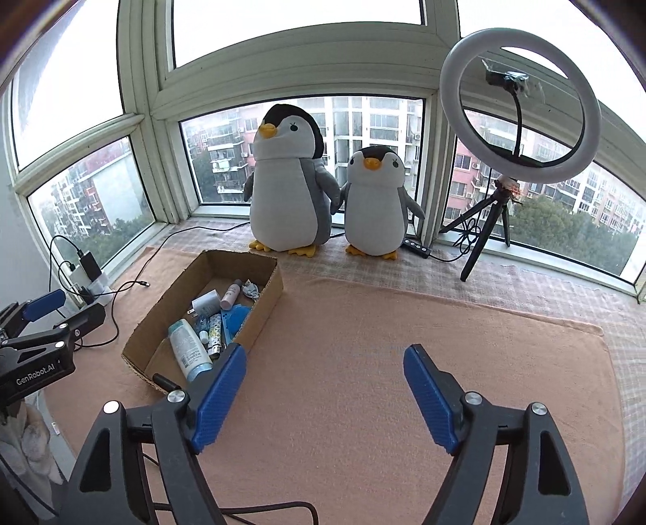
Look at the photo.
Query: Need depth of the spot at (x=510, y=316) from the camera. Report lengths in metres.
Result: approx. 0.354 metres
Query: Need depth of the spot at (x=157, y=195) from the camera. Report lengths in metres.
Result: approx. 0.599 metres
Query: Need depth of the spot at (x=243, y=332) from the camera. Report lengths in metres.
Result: approx. 0.304 metres
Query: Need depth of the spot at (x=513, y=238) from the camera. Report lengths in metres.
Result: approx. 0.476 metres
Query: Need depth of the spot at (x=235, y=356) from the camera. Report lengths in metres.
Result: approx. 0.099 metres
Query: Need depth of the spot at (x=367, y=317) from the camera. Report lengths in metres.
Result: approx. 0.383 metres
